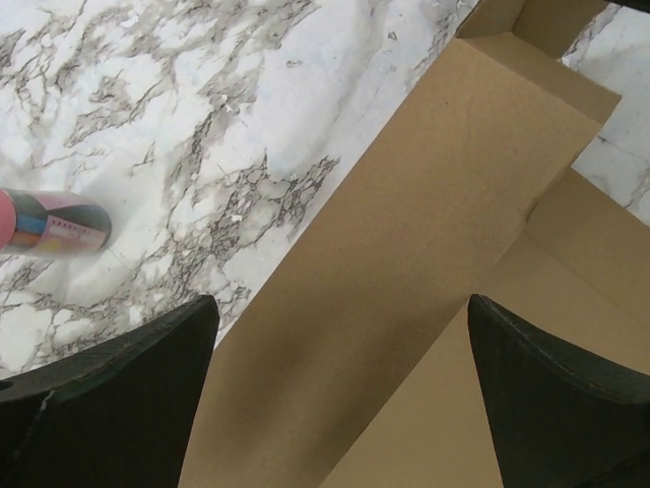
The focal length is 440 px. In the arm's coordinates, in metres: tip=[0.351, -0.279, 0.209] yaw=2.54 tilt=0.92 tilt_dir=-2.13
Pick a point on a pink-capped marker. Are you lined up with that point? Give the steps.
Pink-capped marker: pixel (8, 219)
Spot straight below the gripper: (342, 303)
Error right in the image ~ -0.201 m
Error up in the image ~ 0.042 m
Image right, in the arm's axes = (cos(yaw), sin(yaw)) = (cos(2.54), sin(2.54)) = (-0.824, 0.566)
Image up, in the arm's axes = (-sin(yaw), cos(yaw)) = (-0.566, -0.824)
Move = error right * image right + error up * image up = -0.201 * (-0.824, 0.566) + 0.042 * (-0.566, -0.824) = (0.142, -0.148) m
Goal = tip + move = (0.351, -0.279) + (0.142, -0.148) = (0.493, -0.427) m
Distance to move = sqrt(0.142**2 + (-0.148)**2) = 0.205 m
Lined up (within 0.02 m)? 0.205 >= 0.02, so no
